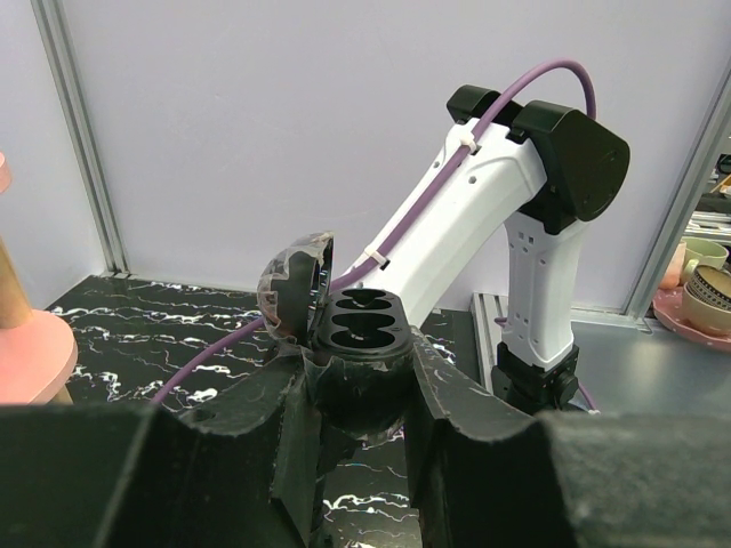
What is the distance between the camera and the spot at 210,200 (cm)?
83.3 centimeters or so.
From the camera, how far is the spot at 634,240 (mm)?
Around 772 millimeters.
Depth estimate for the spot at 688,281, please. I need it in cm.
I'd say 77.8 centimeters.
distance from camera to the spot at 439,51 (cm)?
66.1 centimeters, roughly.
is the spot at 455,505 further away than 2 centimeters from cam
Yes.
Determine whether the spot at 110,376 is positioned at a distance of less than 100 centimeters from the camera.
Yes.
